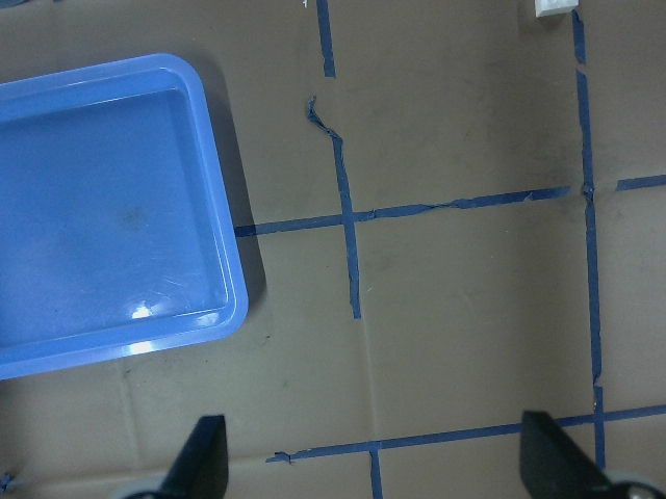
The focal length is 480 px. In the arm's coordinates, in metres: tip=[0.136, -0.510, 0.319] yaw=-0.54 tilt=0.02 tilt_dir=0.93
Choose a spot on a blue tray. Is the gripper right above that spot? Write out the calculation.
Blue tray: pixel (121, 264)
Going straight down, the gripper lands at: (348, 286)
Gap right in the picture ≈ -0.223 m
Gap up in the picture ≈ 0.025 m
Picture right, in the arm's axes = (cos(yaw), sin(yaw)) = (cos(-0.54), sin(-0.54)) = (0.858, -0.514)
Picture up, in the arm's axes = (-sin(yaw), cos(yaw)) = (0.514, 0.858)
Move = gap right × picture right + gap up × picture up = -0.223 × (0.858, -0.514) + 0.025 × (0.514, 0.858) = (-0.178, 0.136) m
Target = tip + move = (0.136, -0.510) + (-0.178, 0.136) = (-0.042, -0.374) m
Distance to move = √((-0.178)² + 0.136²) = 0.224 m
Lined up (within 0.02 m)? 0.224 ≥ 0.02, so no
